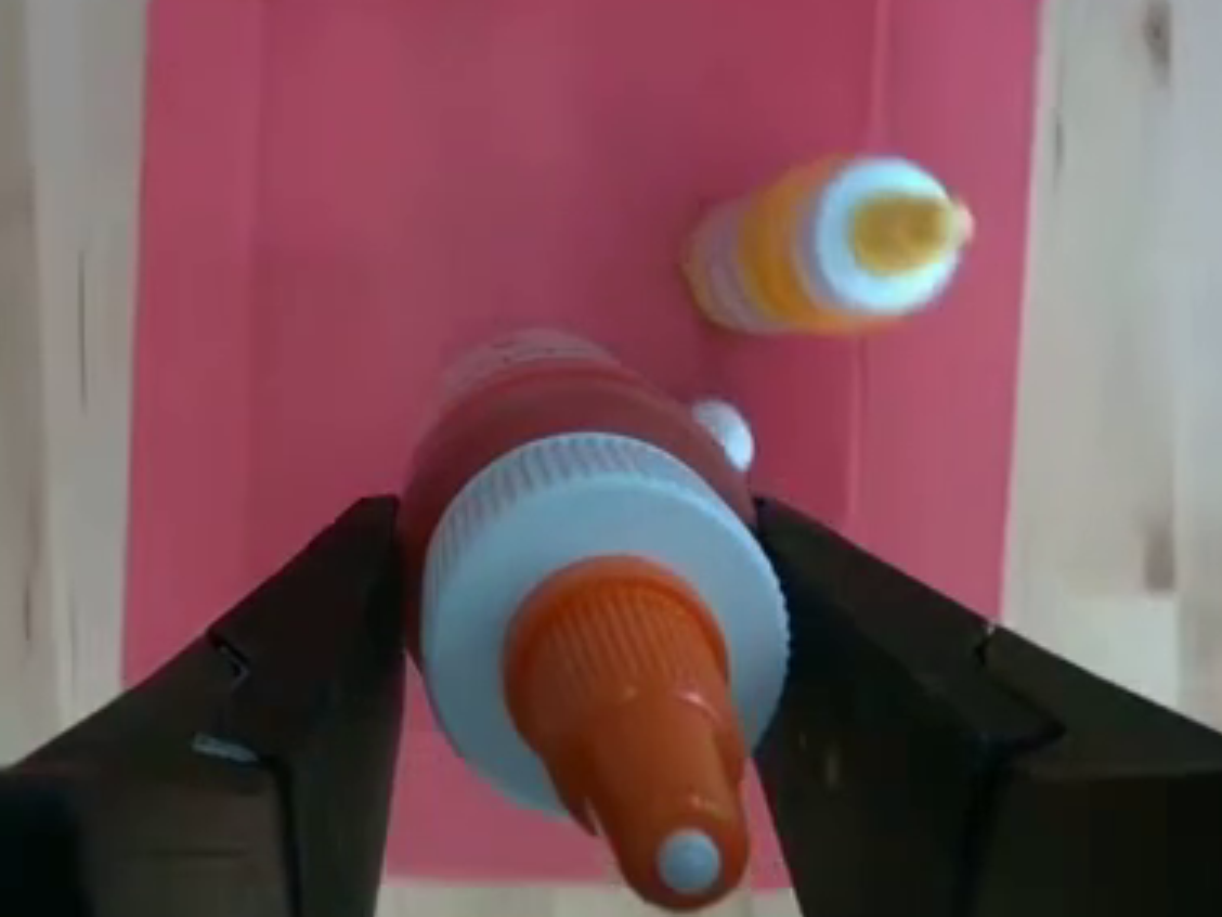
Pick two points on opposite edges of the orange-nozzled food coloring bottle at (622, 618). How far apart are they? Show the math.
True span: about 2.9 cm
Endpoints: (412, 639), (781, 603)
Span in the image = sqrt((781 - 412)^2 + (639 - 603)^2) = 371 px
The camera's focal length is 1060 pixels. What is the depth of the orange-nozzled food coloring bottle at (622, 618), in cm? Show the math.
Distance from the camera = focal length * true span / span in the image = 1060 * 2.9 / 371 = 8.3 cm
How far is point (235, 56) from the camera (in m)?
0.28
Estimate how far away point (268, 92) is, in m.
0.28
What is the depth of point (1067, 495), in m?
0.29
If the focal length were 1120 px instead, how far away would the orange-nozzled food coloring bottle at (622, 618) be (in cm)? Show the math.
Distance from the camera = focal length * true span / span in the image = 1120 * 2.9 / 371 = 8.8 cm
